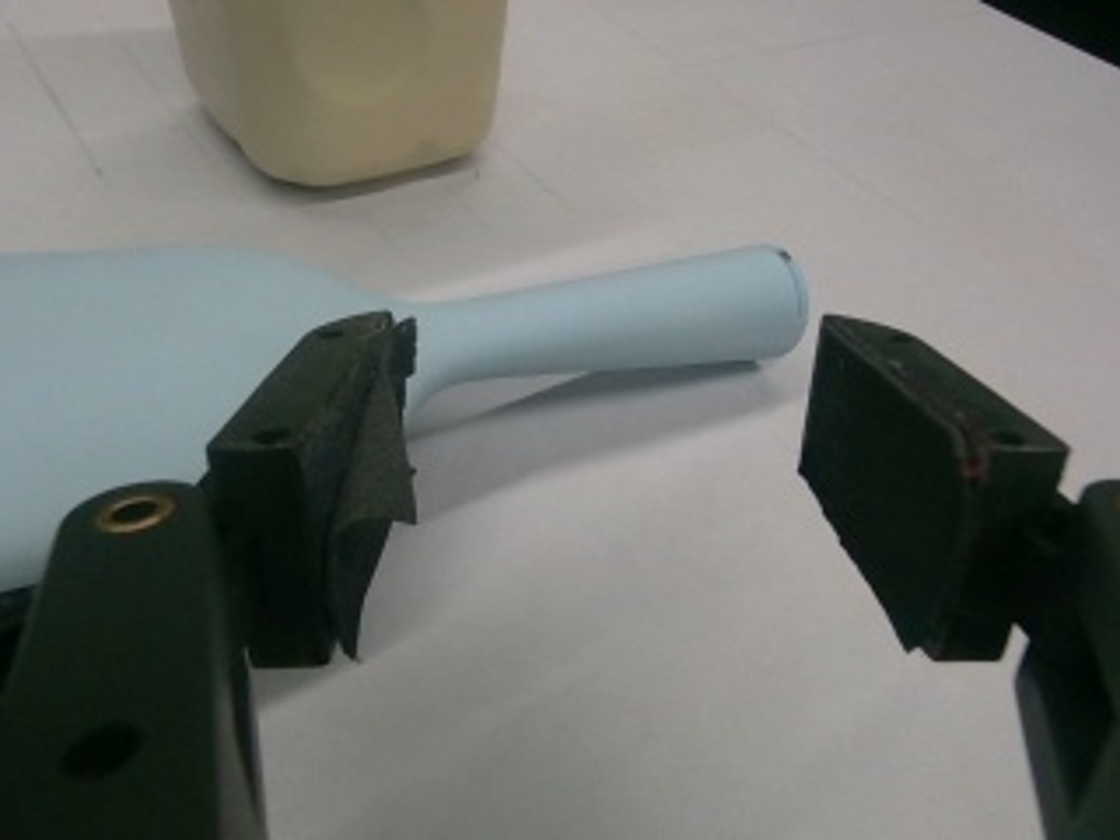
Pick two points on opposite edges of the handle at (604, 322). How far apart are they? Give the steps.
Real size ≈ 2.1 cm
Edge pixels: (598, 277), (611, 367)
Apparent size = sqrt((611 - 598)^2 + (367 - 277)^2) = 91 px
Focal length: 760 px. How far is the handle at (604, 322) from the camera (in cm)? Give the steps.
Distance from the camera = focal length * real size / apparent size = 760 * 2.1 / 91 = 17.5 cm
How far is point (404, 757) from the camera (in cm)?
12.9
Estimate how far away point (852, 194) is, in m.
0.291
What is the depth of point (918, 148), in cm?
32.8
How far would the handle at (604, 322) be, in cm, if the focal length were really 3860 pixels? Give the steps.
Distance from the camera = focal length * real size / apparent size = 3860 * 2.1 / 91 = 89.1 cm
